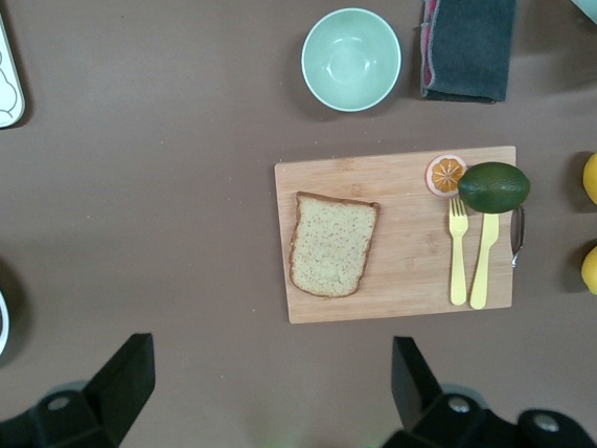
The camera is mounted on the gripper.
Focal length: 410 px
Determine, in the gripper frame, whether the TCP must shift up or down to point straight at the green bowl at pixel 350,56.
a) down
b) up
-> b
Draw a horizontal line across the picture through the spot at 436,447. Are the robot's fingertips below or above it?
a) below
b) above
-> b
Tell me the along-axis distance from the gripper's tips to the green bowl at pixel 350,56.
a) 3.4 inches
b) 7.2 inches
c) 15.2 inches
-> c
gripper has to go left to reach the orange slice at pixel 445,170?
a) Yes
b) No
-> b
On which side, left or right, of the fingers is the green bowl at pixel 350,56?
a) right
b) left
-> a
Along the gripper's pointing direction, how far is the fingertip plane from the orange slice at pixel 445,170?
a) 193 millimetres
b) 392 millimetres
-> b
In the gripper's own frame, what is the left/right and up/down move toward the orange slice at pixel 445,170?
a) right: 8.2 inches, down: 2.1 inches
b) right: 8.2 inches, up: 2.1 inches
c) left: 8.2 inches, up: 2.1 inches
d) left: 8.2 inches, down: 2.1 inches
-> b
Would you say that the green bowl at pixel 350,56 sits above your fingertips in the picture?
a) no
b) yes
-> b
